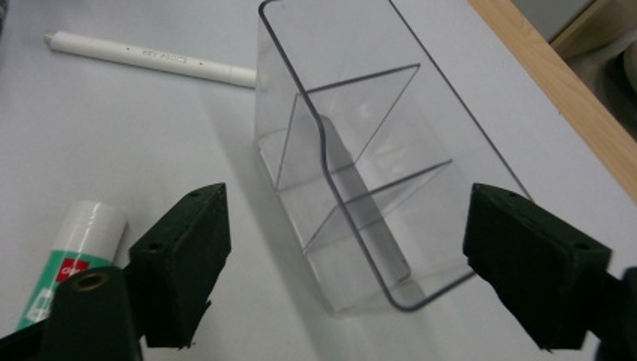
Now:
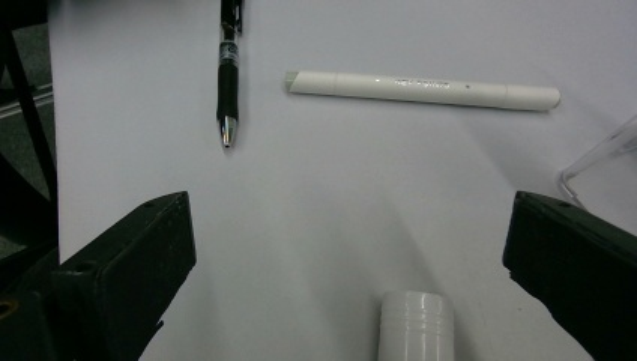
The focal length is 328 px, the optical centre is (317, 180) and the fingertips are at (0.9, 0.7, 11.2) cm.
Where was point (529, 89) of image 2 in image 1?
[245, 70]
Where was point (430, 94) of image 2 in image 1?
[171, 65]
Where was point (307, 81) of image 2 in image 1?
[65, 41]
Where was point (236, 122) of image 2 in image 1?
out of view
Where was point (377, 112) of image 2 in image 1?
[130, 75]
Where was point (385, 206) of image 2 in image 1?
[113, 149]
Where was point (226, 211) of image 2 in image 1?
out of view
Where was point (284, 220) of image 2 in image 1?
[18, 154]
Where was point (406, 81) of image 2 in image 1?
[152, 53]
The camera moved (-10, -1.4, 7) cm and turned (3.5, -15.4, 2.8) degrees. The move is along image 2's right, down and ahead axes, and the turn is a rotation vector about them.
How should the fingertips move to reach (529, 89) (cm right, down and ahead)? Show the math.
In image 1: (245, 70)
Lens distortion: small
Corrected for the turn = (245, 70) rotated by (-3.5, 15.4, -2.8) degrees = (330, 96)
Shift in x = 330 − 529 = -199 px
Pixels from centre = 330 − 317 = 13 px
Depth = (focal length × move right − pixels from centre × move ahead) / shift = (328 × (-10) − 13 × 7) / (-199) = (-3280 − 91) / (-199) = -3371 / (-199) = 16.9 cm
Right of the camera = (x − centre x) × depth / focal length = (529 − 317) × 16.9 / 328 = 10.9 cm
Down from the camera = (y − centre y) × depth / focal length = (89 − 180) × 16.9 / 328 = -4.7 cm
From the fingertips = (right, down, depth) − fingertips = (10.9, -4.7, 16.9) − (0.9, 0.7, 11.2) = (10.0, -5.4, 5.7) cm
Is that point where the fingertips would close? no
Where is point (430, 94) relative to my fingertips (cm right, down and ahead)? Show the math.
In image 1: (171, 65)
Lens distortion: small
Corrected for the turn = (171, 65) rotated by (-3.5, 15.4, -2.8) degrees = (265, 100)
Shift in x = 265 − 430 = -165 px
Pixels from centre = 265 − 317 = -52 px
Depth = (focal length × move right − pixels from centre × move ahead) / shift = (328 × (-10) − (-52) × 7) / (-165) = (-3280 − (-364)) / (-165) = -2916 / (-165) = 17.7 cm
Right of the camera = (x − centre x) × depth / focal length = (430 − 317) × 17.7 / 328 = 6.1 cm
Down from the camera = (y − centre y) × depth / focal length = (94 − 180) × 17.7 / 328 = -4.6 cm
From the fingertips = (right, down, depth) − fingertips = (6.1, -4.6, 17.7) − (0.9, 0.7, 11.2) = (5.2, -5.3, 6.5) cm
Is that point where the fingertips would close? no
